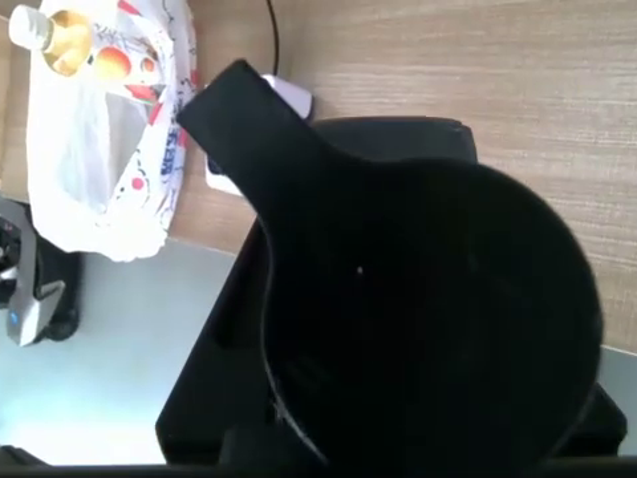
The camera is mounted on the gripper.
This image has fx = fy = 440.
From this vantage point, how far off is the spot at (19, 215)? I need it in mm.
Approximately 1903 millimeters.
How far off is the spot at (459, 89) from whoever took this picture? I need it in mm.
It's 369 millimeters away.
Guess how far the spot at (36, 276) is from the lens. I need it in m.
Close to 1.809 meters.
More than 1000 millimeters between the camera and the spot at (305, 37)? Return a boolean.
false
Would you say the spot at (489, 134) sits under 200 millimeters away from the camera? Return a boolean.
false
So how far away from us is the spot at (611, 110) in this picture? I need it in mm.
309 millimeters or so.
